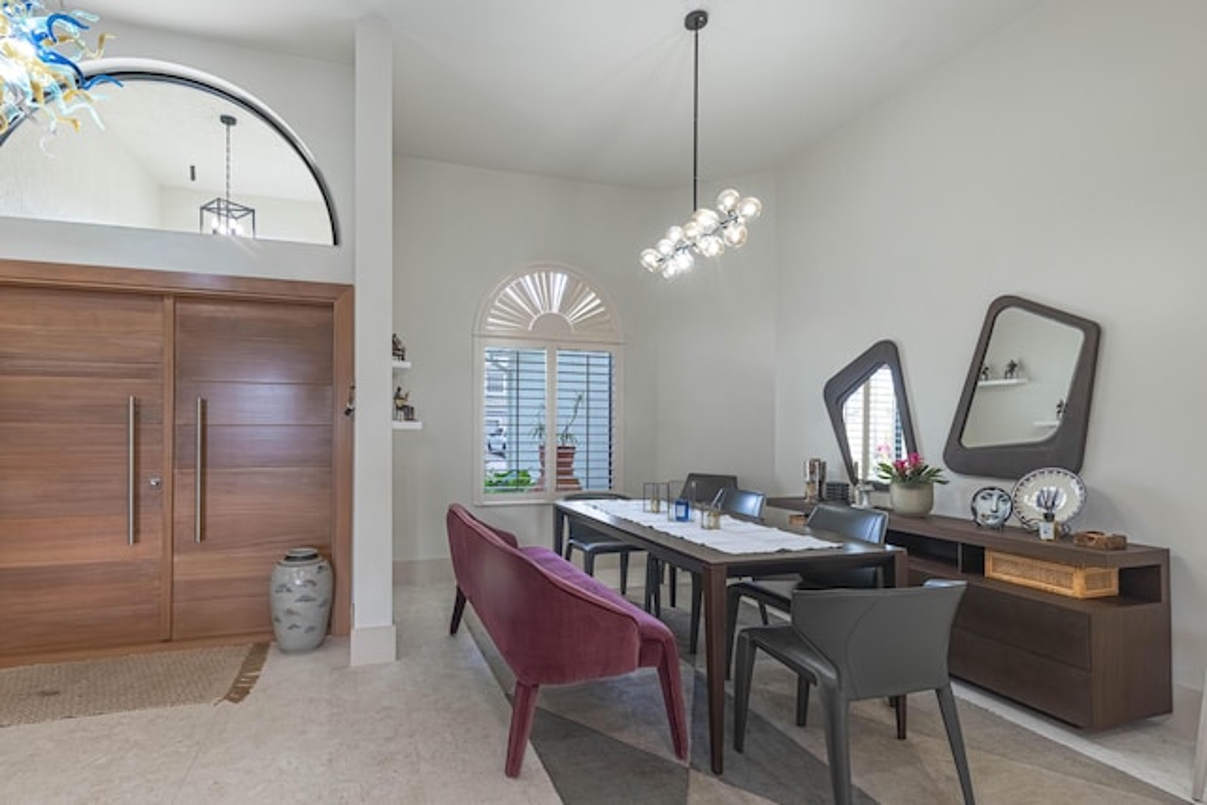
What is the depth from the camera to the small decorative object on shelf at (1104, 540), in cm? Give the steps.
Opposite edges: (1073, 538), (1127, 542)
True size across the line of sight: about 23.3 cm
Size in the image = sqrt((1127 - 1073)^2 + (542 - 538)^2) = 54 px
Focal length: about 670 px
Depth = focal length * true size / size in the image = 670 * 23.3 / 54 = 289.1 cm
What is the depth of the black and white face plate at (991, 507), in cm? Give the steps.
Opposite edges: (969, 507), (1014, 507)
True size across the line of sight: about 22.8 cm
Size in the image = 1014 - 969 = 45 px
Depth = focal length * true size / size in the image = 670 * 22.8 / 45 = 339.5 cm
